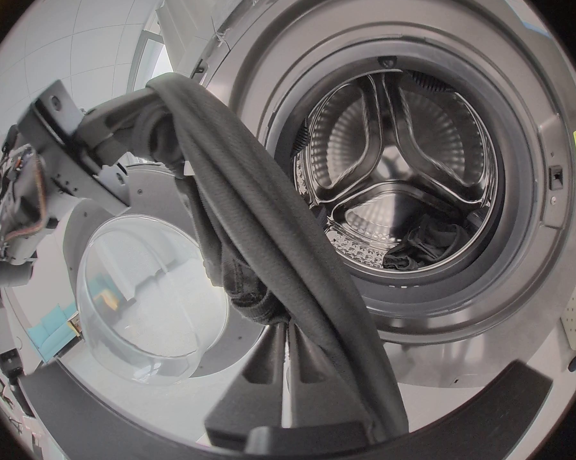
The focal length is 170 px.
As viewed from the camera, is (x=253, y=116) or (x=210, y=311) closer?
(x=253, y=116)

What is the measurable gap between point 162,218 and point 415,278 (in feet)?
1.322

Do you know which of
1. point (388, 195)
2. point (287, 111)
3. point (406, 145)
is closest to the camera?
point (287, 111)

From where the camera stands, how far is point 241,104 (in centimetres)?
18.5

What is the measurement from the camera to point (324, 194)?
1.682 ft

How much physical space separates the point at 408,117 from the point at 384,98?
6.9cm

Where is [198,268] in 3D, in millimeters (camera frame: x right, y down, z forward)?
(-143, 62, 242)

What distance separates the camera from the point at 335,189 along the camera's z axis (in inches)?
18.85

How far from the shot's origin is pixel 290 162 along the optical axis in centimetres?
24.0

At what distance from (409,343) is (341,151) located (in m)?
0.462

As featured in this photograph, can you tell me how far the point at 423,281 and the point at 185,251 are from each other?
1.230 ft

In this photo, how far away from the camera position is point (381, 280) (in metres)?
0.256

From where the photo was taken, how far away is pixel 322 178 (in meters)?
0.496

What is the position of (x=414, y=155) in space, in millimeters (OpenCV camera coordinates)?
(288, -167, 304)

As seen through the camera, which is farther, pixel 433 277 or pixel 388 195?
pixel 388 195

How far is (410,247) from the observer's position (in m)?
0.286

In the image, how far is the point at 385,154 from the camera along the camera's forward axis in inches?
13.54

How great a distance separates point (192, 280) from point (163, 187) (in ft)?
0.503

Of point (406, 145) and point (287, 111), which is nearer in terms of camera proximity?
point (287, 111)

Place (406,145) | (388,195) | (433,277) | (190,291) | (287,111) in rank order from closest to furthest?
1. (287,111)
2. (433,277)
3. (190,291)
4. (406,145)
5. (388,195)

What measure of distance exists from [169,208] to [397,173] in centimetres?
47.5

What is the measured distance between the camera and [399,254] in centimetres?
31.5

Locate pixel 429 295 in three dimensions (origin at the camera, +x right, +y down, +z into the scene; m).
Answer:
(0.193, 0.089, 0.176)
